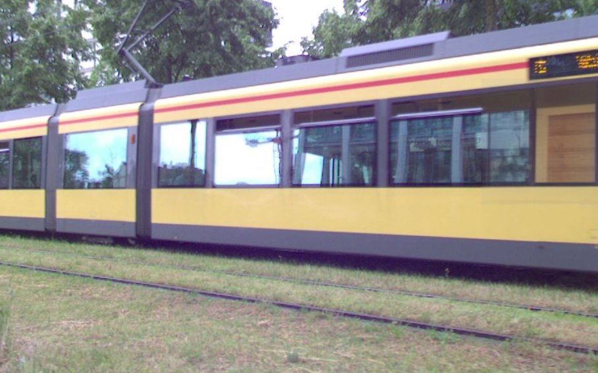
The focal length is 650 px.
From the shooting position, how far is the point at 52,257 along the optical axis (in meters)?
12.0

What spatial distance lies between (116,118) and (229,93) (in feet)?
10.7

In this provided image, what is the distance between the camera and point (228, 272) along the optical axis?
9926mm

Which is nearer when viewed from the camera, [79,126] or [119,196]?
[119,196]

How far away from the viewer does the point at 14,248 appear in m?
14.1

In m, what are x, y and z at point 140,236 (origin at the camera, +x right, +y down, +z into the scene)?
(-3.17, 0.97, 12.87)

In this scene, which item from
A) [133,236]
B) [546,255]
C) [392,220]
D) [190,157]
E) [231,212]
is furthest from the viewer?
[133,236]

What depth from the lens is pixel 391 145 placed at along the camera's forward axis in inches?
488

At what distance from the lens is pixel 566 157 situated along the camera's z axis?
809 centimetres

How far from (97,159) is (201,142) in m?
3.21

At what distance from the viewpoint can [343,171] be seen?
9.92 m

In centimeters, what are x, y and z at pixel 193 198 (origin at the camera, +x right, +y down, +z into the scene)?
(-195, 20, 1188)

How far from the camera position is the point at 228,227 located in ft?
37.2

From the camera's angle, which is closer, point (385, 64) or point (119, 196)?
point (385, 64)

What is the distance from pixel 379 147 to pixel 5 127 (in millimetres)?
9804

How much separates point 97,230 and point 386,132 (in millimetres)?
6391

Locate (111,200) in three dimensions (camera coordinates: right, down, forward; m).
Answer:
(-3.93, 0.29, 13.42)

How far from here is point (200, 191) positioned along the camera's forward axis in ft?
38.6

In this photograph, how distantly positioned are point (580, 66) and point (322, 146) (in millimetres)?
6025

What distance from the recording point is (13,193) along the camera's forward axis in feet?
52.0

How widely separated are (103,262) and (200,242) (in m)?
1.74

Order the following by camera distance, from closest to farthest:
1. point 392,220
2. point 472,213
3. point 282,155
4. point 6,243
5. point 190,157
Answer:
point 472,213, point 392,220, point 190,157, point 282,155, point 6,243

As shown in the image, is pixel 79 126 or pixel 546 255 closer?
pixel 546 255
